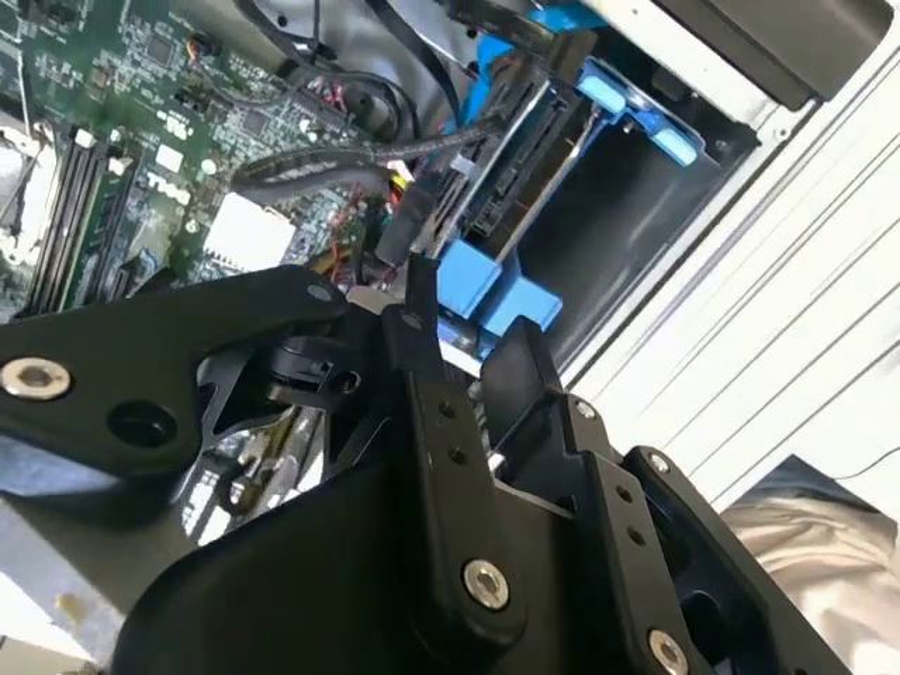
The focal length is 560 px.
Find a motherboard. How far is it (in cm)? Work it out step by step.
Location: (151, 141)
Edges: (57, 155), (357, 129)
Apparent size = sqrt((357 - 57)^2 + (155 - 129)^2) = 301 px
Real size ≈ 17.8 cm
Distance = focal length * real size / apparent size = 560 * 17.8 / 301 = 33.1 cm
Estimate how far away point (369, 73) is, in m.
0.30
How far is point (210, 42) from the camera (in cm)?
29.5
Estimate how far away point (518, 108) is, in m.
0.21
